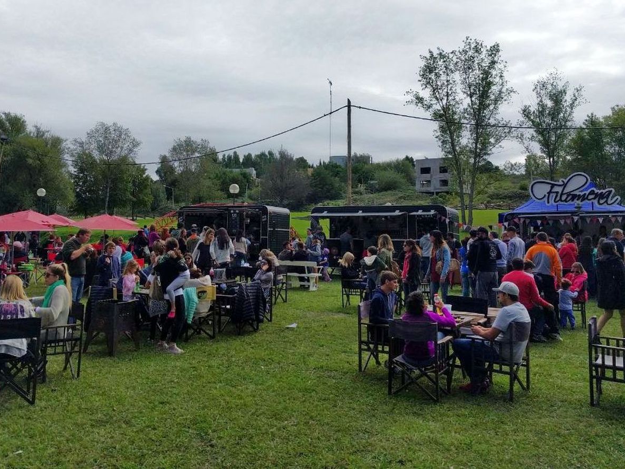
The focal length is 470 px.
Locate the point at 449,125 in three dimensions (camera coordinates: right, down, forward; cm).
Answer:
(743, -590, 2621)

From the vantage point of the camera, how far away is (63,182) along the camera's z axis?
34693 millimetres

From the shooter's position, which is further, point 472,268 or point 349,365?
point 472,268

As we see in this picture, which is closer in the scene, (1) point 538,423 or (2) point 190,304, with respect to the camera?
(1) point 538,423

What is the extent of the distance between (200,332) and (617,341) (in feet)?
17.9

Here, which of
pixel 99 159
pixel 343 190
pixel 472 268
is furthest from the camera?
pixel 343 190

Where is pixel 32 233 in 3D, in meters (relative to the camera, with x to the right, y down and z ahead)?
(-11.69, -0.05, 19.15)

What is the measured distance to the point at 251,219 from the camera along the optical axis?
1787 centimetres

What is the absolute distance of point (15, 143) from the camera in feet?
111

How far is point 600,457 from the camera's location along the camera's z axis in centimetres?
370

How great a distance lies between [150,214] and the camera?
162 ft

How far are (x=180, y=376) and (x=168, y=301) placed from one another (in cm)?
135

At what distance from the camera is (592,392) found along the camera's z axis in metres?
4.64

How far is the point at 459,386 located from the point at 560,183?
11869 mm

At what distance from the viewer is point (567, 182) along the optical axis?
14.9m

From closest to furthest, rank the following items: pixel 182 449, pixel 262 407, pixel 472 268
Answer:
pixel 182 449 < pixel 262 407 < pixel 472 268

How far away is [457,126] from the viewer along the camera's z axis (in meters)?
26.2

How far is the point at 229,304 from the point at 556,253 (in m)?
5.50

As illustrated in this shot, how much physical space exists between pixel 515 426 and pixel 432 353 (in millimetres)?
932

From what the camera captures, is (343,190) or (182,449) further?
(343,190)

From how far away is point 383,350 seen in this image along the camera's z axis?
5.52 meters

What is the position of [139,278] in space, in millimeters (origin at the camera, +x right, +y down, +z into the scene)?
(-3189, 810, 8565)

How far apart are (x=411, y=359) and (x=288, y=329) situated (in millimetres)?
3291
